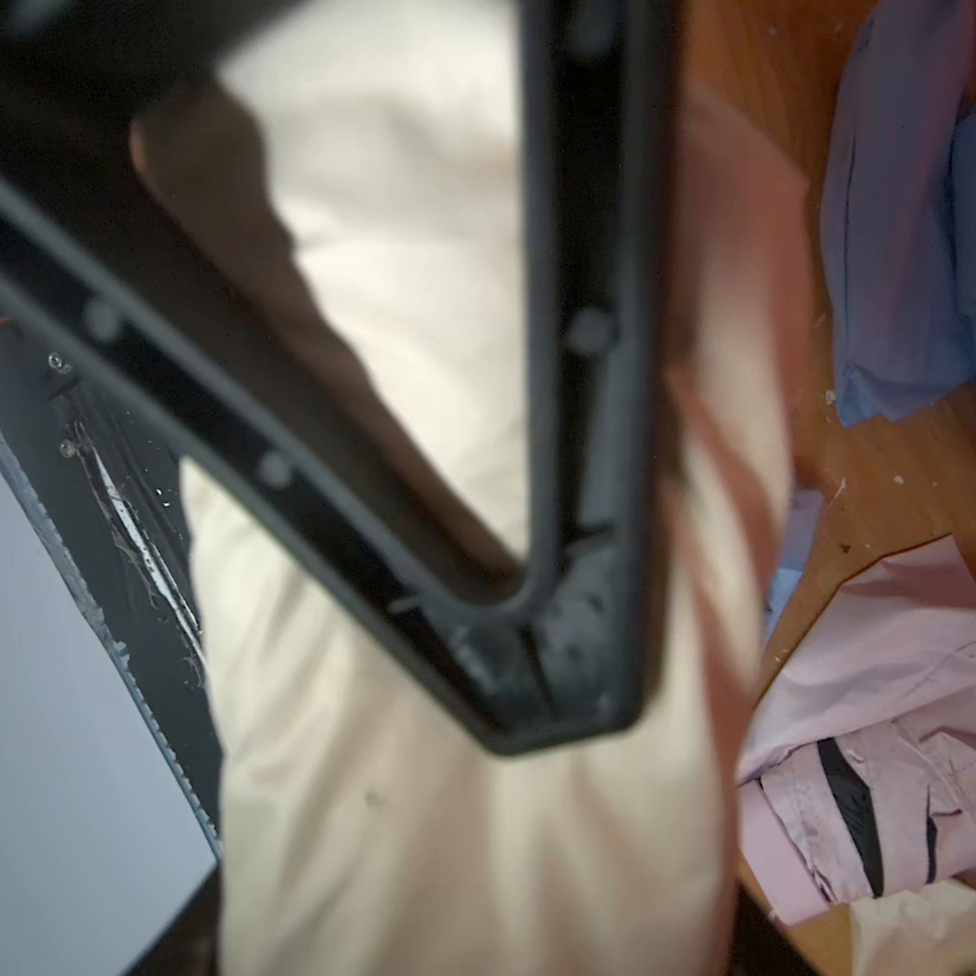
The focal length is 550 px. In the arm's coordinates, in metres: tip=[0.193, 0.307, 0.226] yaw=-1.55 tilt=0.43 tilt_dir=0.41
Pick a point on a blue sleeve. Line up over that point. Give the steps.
Blue sleeve: pixel (891, 213)
Going straight down, the gripper lands at: (537, 547)
Offset right in the picture ~ 0.147 m
Offset up in the picture ~ 0.145 m
Picture right, in the arm's axes = (cos(yaw), sin(yaw)) = (cos(-1.55), sin(-1.55)) = (0.021, -1.000)
Picture up, in the arm's axes = (-sin(yaw), cos(yaw)) = (1.000, 0.021)
Move = offset right * picture right + offset up * picture up = 0.147 * (0.021, -1.000) + 0.145 * (1.000, 0.021) = (0.148, -0.144) m
Target = tip + move = (0.193, 0.307) + (0.148, -0.144) = (0.341, 0.163) m
Length of the move = sqrt(0.148**2 + (-0.144)**2) = 0.206 m
Lined up to begin with (within 0.02 m)? 0.206 >= 0.02, so no
